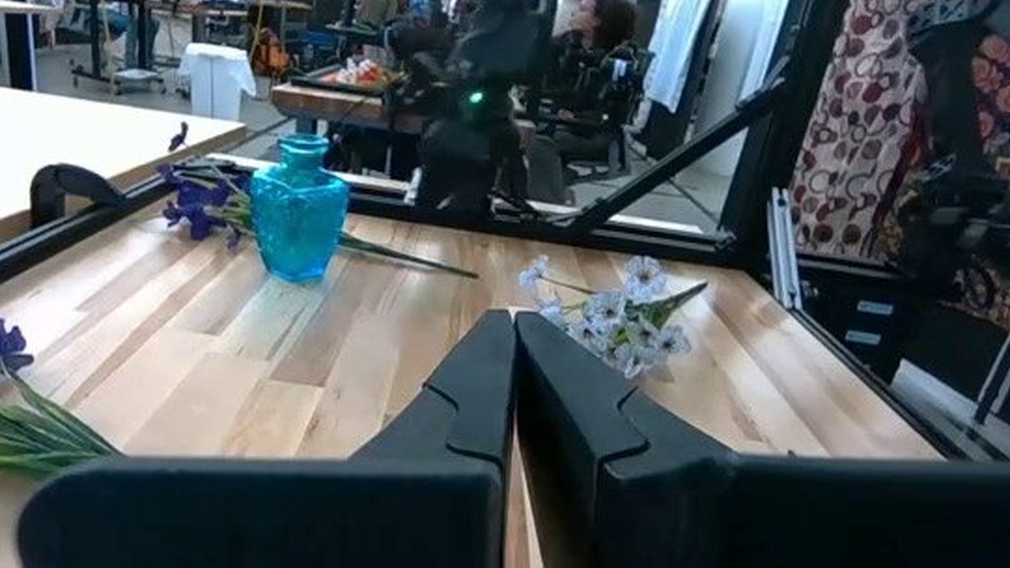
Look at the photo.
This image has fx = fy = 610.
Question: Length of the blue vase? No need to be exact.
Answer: 13 centimeters

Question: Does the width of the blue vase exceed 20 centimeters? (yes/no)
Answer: No

